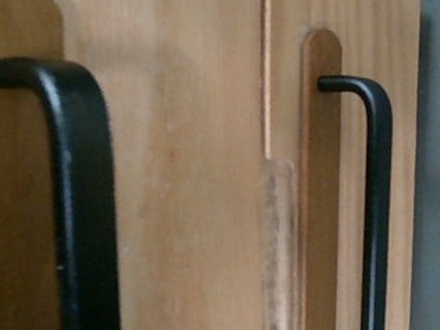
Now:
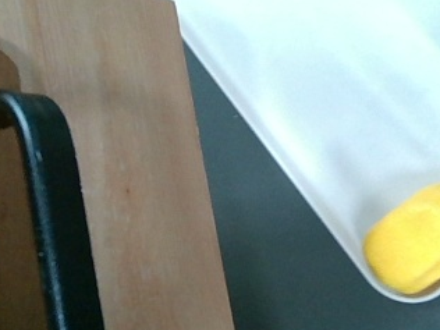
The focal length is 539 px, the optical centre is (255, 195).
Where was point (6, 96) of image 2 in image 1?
moved
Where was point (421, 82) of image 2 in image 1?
out of view
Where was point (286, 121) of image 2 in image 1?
out of view
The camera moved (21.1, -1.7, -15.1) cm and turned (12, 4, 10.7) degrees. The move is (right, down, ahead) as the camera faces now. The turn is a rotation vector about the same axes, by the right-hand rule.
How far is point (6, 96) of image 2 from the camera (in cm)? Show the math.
Same point in image 1: it moved, so can't triangulate
Depth ~ 14.1 cm
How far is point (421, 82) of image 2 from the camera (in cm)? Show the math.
Same point in image 1: out of view, so can't triangulate
Depth ~ 34.6 cm
